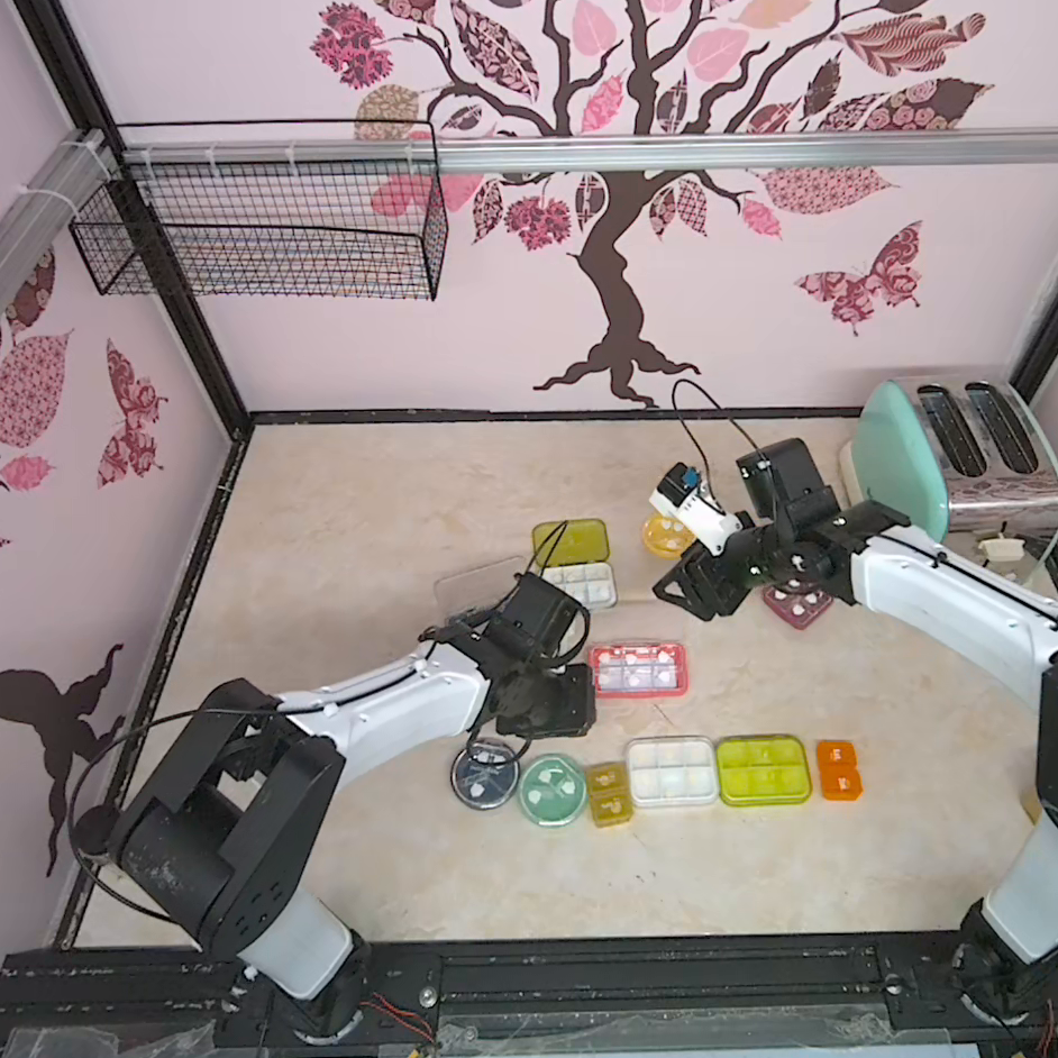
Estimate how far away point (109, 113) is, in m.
0.899
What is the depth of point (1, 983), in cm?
76.1
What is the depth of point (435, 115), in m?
0.926
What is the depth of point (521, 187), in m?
1.003
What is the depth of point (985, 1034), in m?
0.721
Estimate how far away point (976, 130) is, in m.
0.959
